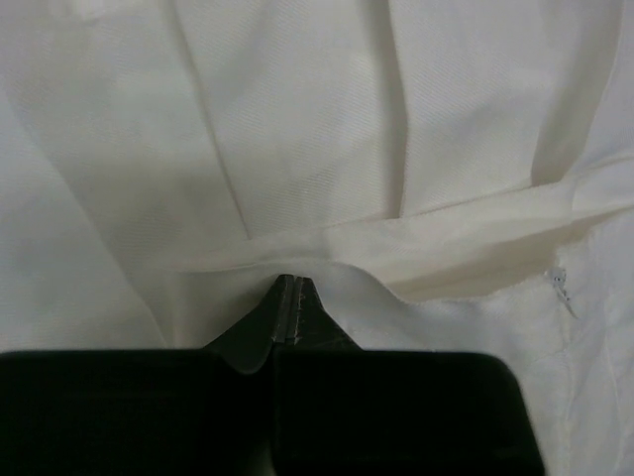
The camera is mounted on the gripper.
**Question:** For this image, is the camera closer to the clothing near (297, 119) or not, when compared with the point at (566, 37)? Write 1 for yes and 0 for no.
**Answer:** 1

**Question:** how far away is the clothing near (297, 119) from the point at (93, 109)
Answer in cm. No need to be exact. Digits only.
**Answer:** 7

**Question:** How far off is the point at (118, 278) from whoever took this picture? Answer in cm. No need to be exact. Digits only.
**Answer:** 14

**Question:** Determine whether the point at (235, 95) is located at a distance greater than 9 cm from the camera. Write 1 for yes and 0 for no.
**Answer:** 1

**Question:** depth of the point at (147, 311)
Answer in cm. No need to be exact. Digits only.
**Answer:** 14

